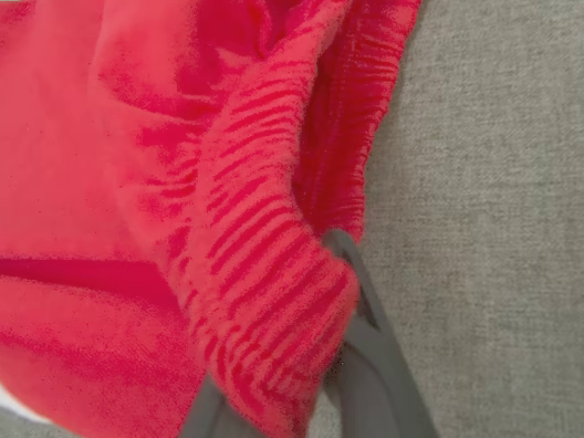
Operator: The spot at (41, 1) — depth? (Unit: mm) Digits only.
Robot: 209
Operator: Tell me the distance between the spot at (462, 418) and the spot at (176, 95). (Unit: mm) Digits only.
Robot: 99
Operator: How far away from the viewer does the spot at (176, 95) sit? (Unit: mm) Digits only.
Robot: 132
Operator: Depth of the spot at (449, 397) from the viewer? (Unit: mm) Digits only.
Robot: 119
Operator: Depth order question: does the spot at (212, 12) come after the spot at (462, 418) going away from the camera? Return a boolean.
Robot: true
